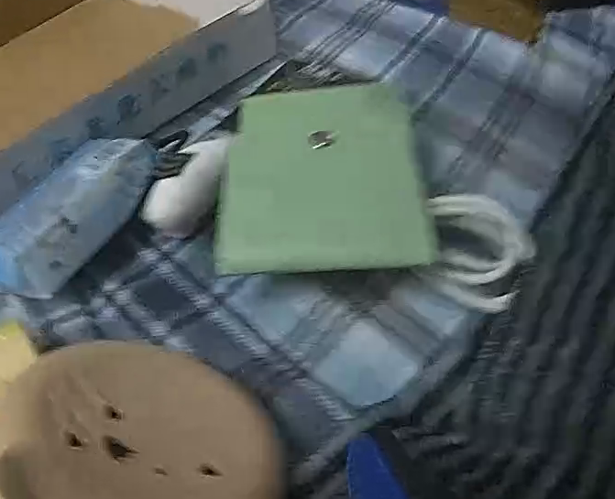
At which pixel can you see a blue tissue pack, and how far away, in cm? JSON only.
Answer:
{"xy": [65, 222], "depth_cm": 19.0}

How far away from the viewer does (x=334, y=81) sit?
0.29 metres

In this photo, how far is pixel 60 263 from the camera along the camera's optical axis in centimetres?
19.0

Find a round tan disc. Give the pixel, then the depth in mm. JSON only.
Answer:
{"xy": [143, 460], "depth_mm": 133}

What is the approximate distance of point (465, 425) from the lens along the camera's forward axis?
0.15 metres

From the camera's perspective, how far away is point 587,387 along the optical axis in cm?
13.4

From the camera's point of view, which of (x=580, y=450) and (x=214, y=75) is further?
(x=214, y=75)

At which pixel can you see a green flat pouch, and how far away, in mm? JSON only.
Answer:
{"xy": [322, 185], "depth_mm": 199}

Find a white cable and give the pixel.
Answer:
(477,249)

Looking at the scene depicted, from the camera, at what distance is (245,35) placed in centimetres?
27.7

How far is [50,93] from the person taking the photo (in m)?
0.29

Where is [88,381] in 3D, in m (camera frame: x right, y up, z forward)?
(-0.061, -0.037, 0.147)

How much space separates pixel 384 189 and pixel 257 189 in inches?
1.78

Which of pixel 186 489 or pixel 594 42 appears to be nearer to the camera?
pixel 186 489

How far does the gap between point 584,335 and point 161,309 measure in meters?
0.15

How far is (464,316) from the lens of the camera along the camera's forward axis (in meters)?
0.20

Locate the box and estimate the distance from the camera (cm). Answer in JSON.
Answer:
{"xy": [47, 93], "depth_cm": 29.6}

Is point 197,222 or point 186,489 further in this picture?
point 197,222

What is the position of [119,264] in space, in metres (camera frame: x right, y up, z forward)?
(-0.075, -0.006, 0.216)

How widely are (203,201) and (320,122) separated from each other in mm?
57

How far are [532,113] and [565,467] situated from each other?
0.643 feet

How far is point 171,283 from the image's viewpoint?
0.690 feet
